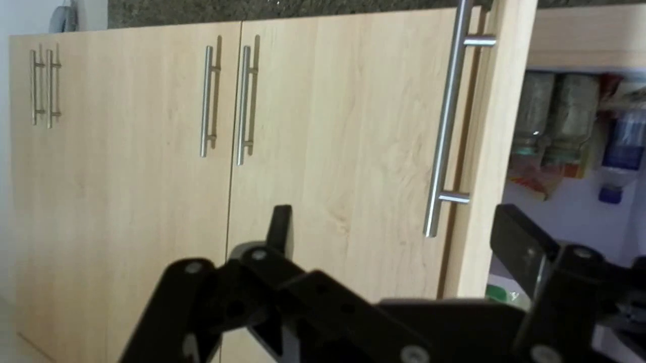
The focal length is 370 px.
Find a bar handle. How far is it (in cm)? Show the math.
Location: (248, 71)
Endpoints: (243, 163), (249, 46)
Apparent span = √((249 - 243)² + (163 - 46)²) = 117 px
True span ≈ 20.3 cm
Distance = focal length · true span / apparent span = 370 · 20.3 / 117 = 64.2 cm
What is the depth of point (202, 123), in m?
0.696
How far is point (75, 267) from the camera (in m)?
0.995
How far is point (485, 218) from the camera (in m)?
0.275
